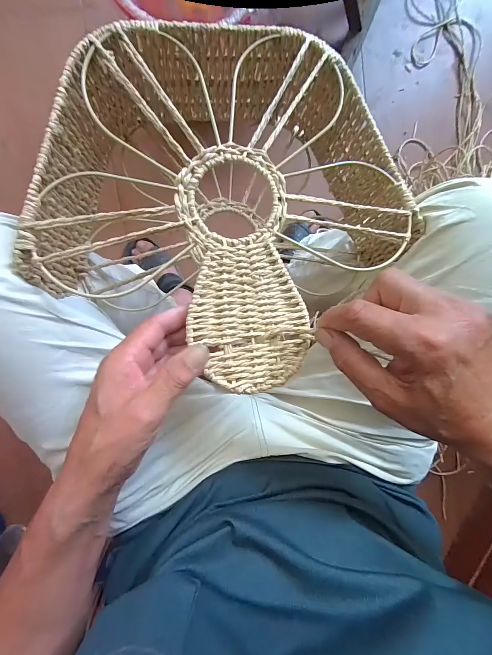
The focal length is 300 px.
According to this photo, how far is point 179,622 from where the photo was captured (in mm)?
199

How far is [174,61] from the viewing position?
31.2 centimetres

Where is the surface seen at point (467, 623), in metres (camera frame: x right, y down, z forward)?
(0.147, 0.196, 0.202)

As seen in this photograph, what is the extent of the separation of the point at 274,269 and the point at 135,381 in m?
0.16

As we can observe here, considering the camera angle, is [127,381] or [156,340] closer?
[127,381]

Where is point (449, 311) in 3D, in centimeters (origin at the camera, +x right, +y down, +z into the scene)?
(13.0, -1.1, 19.5)

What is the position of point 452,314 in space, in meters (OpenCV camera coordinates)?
(0.131, -0.008, 0.193)

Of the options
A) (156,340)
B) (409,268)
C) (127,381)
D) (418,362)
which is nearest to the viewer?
(418,362)

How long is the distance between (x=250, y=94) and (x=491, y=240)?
307 mm

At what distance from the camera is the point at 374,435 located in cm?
34.7

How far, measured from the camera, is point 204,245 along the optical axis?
28.3 cm

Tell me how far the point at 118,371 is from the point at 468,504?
1.03m

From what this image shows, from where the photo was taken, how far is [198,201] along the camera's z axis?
386 mm

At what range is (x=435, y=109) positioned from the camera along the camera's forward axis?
2.362 ft

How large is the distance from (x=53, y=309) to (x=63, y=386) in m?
0.07

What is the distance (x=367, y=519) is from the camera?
0.938 feet

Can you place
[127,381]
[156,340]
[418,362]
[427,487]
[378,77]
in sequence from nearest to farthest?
[418,362], [127,381], [156,340], [378,77], [427,487]

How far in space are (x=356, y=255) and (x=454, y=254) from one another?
0.15m

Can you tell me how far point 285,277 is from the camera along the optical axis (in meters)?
0.29

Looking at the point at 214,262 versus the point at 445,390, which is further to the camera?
the point at 214,262

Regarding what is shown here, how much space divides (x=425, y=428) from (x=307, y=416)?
176 mm

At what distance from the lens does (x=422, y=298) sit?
201mm

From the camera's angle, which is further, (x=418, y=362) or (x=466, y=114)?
(x=466, y=114)
